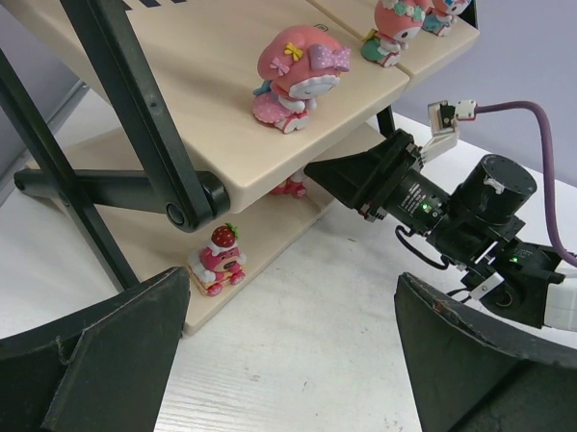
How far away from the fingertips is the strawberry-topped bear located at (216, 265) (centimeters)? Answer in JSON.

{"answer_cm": 21.2}

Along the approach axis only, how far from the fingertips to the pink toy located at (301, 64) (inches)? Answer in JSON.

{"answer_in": 3.5}

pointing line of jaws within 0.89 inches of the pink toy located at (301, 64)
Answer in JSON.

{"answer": false}

